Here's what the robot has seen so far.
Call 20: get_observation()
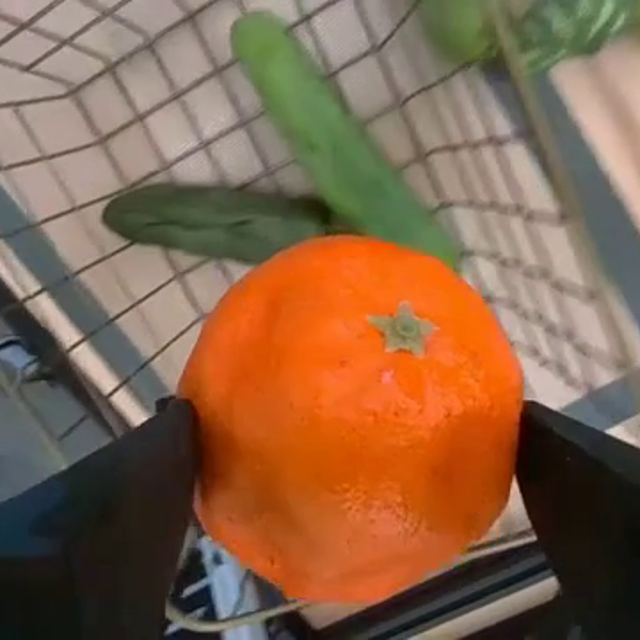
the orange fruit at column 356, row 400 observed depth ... 0.091 m
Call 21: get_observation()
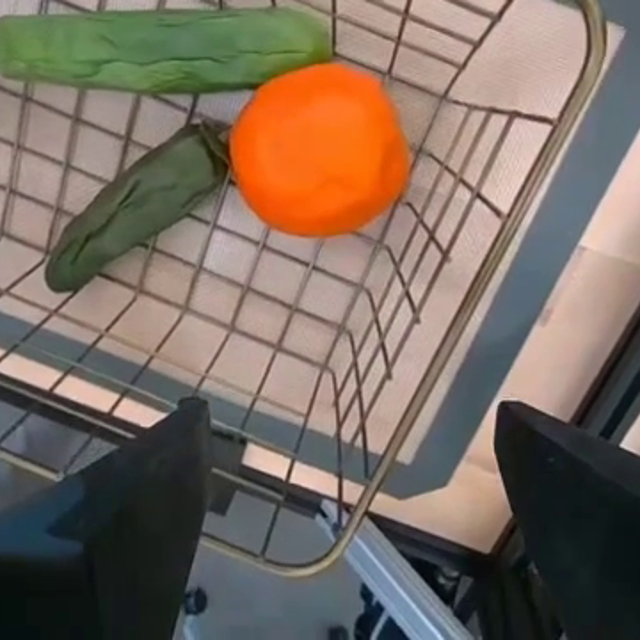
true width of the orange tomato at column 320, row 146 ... 0.072 m
